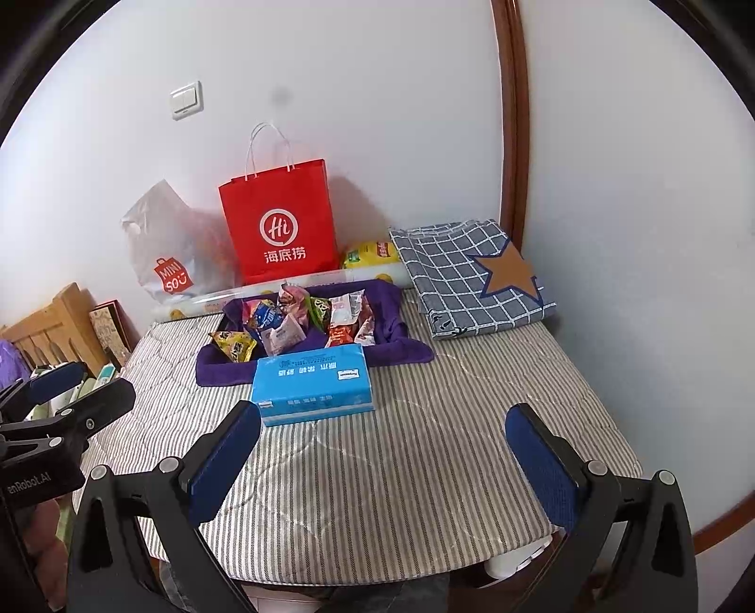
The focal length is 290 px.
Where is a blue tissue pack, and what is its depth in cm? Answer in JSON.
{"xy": [314, 385], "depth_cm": 34.8}
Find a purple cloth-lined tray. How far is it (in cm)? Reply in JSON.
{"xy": [222, 368], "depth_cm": 40.8}
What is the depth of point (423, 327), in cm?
52.0
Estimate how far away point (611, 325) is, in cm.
42.8
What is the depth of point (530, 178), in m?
0.604
